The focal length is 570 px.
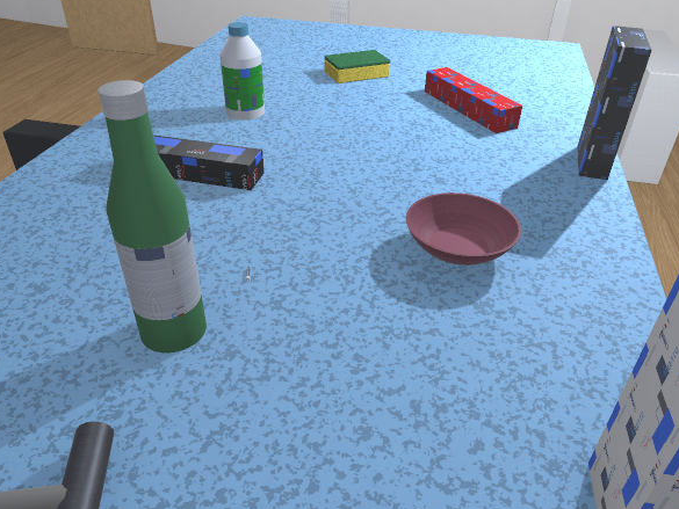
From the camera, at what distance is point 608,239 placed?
2.160ft

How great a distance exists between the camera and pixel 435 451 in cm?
43.0

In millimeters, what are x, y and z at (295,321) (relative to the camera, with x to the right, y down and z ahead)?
(-42, 64, 540)

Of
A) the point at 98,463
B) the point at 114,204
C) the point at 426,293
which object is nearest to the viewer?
the point at 98,463

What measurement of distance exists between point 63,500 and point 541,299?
44.7 centimetres

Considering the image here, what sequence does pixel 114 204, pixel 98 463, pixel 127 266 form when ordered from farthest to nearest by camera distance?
1. pixel 127 266
2. pixel 114 204
3. pixel 98 463

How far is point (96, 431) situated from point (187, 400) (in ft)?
0.246

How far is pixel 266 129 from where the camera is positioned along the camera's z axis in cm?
88.3

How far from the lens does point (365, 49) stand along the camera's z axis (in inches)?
47.74

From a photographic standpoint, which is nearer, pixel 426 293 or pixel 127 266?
pixel 127 266

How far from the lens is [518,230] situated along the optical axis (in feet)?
1.996

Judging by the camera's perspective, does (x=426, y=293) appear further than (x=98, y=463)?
Yes

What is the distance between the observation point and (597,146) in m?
0.748

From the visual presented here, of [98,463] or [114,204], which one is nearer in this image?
[98,463]

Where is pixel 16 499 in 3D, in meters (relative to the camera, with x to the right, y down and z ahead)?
(-0.209, 0.158, 0.368)

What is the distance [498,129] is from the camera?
2.885ft

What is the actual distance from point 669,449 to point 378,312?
28.9 centimetres

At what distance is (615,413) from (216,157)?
53.9cm

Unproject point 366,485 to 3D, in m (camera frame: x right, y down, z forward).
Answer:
(0.019, 0.165, 0.407)

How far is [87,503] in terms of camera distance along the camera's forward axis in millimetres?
369

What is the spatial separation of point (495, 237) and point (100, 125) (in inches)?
24.65

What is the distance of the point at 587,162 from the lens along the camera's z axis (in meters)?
0.764

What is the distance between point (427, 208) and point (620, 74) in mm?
292
